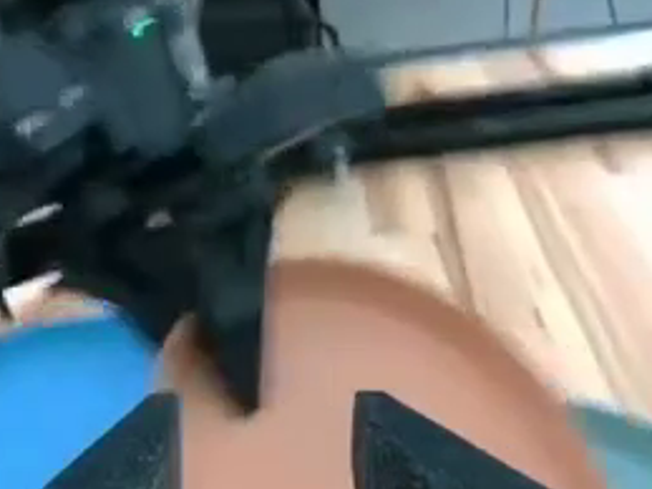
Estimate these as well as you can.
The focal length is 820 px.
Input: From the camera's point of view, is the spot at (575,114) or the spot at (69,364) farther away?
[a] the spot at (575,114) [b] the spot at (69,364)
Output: a
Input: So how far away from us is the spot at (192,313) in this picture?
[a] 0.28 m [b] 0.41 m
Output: a
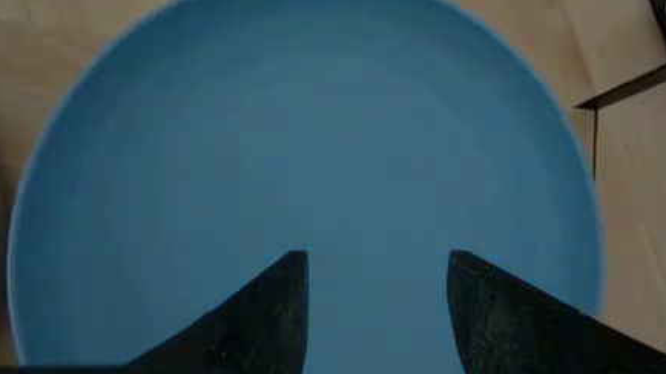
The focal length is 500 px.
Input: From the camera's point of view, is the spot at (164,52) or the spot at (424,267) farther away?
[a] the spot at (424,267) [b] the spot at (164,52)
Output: a
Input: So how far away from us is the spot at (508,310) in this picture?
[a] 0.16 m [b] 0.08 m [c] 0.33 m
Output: b
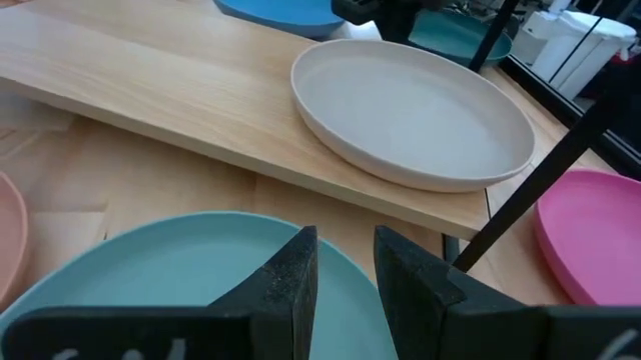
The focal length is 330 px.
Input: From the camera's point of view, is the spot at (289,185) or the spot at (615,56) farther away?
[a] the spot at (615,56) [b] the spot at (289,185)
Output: a
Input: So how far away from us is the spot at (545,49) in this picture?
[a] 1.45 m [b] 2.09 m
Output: b
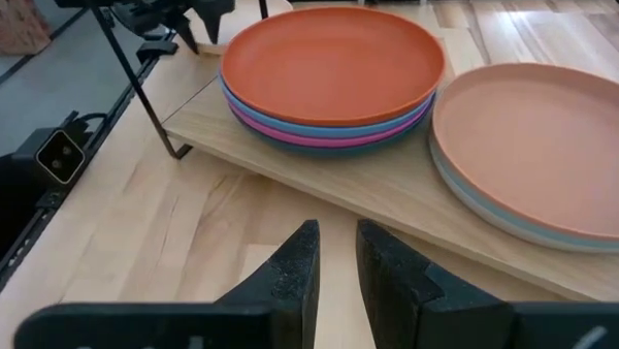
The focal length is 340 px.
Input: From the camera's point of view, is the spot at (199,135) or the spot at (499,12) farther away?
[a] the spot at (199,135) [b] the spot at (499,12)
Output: b
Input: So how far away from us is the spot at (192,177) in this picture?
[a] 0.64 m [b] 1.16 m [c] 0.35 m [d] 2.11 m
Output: c
